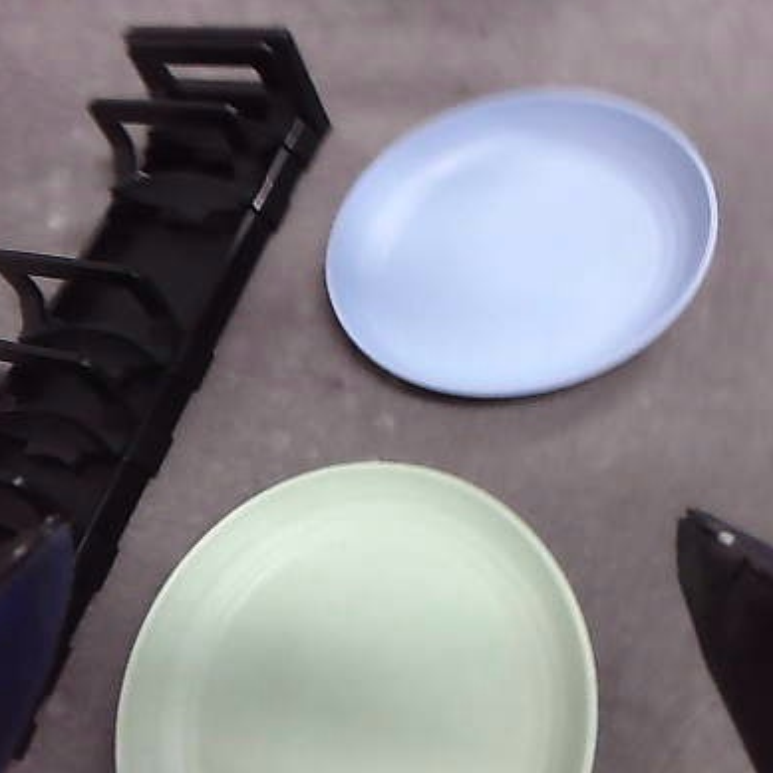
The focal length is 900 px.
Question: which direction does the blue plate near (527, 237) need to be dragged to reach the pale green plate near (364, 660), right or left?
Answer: left

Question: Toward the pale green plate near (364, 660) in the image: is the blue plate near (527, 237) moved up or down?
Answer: down

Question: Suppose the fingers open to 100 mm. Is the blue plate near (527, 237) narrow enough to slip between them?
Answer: no

